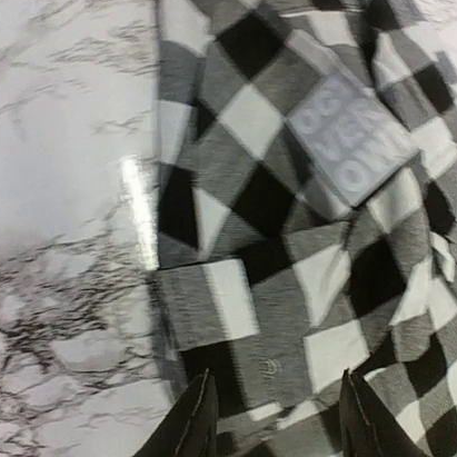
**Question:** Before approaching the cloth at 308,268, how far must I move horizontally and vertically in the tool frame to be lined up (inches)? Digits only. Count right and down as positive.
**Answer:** (0.7, 1.2)

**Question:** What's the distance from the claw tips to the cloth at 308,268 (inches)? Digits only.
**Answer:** 4.3

